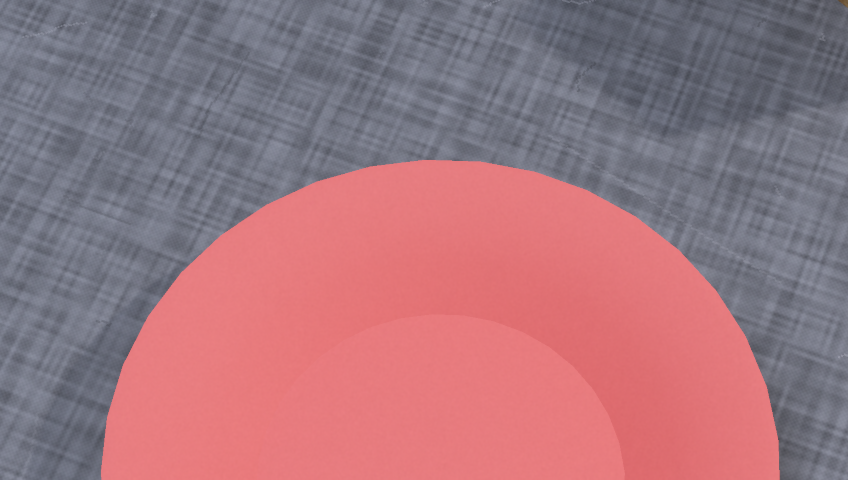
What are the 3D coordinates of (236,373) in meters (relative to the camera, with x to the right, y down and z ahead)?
(-0.041, 0.029, 0.515)

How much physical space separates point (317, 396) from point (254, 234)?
0.04 meters

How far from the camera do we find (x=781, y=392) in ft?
1.71

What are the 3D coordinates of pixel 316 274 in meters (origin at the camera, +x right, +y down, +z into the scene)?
(-0.024, 0.008, 0.524)

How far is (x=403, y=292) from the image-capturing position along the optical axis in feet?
1.73

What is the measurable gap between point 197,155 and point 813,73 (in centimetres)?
14.8

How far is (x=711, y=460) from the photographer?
0.50 m

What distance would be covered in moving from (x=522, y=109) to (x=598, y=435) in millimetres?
86

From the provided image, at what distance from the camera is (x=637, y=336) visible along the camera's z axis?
1.695 ft

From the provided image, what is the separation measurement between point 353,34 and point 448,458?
114 mm

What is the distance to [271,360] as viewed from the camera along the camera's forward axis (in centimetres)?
51.9

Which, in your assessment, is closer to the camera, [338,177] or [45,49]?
[338,177]

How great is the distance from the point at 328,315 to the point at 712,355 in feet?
0.28

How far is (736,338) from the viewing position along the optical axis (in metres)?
0.51

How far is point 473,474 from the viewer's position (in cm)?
51.0

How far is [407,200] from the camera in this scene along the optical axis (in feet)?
1.73

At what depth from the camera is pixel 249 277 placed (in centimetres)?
52.0

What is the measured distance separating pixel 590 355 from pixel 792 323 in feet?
0.16

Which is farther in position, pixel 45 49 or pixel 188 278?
pixel 45 49

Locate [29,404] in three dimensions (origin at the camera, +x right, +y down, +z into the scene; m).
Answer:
(-0.088, 0.037, 0.523)
